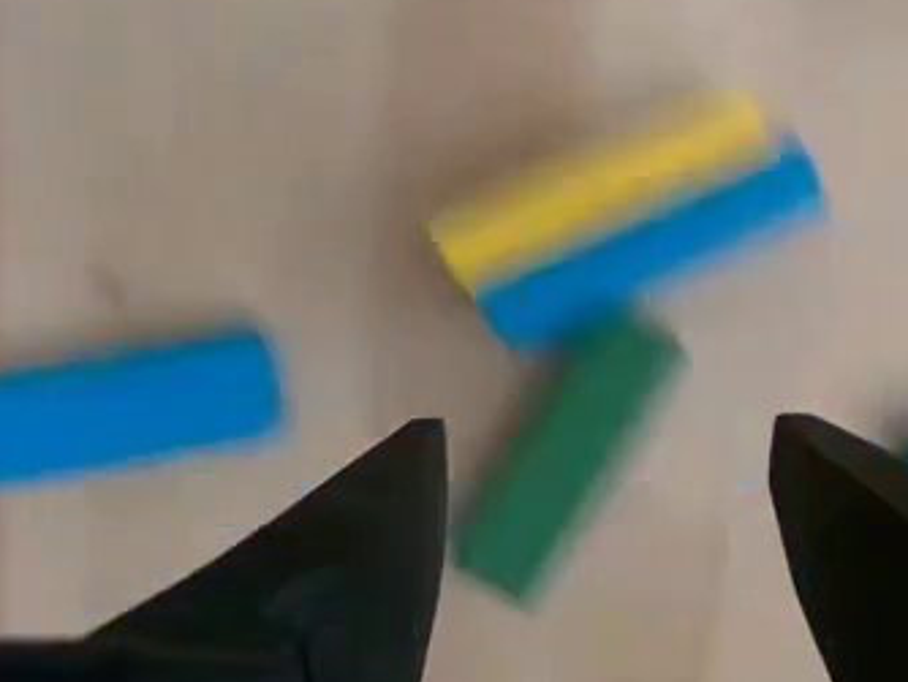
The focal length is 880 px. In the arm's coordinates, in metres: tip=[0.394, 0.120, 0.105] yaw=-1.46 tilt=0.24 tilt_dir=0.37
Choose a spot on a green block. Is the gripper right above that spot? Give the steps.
Green block: pixel (564, 452)
Where the gripper would land: (588, 344)
Error right in the picture ≈ -0.006 m
Error up in the picture ≈ -0.026 m
Picture right, in the arm's axes = (cos(yaw), sin(yaw)) = (cos(-1.46), sin(-1.46)) = (0.111, -0.994)
Picture up, in the arm's axes = (-sin(yaw), cos(yaw)) = (0.994, 0.111)
Move = error right × picture right + error up × picture up = -0.006 × (0.111, -0.994) + (-0.026) × (0.994, 0.111) = (-0.027, 0.003) m
Target = tip + move = (0.394, 0.120) + (-0.027, 0.003) = (0.367, 0.123) m
Length of the move = √((-0.027)² + 0.003²) = 0.027 m
Lined up (within 0.02 m)? 0.027 ≥ 0.02, so no
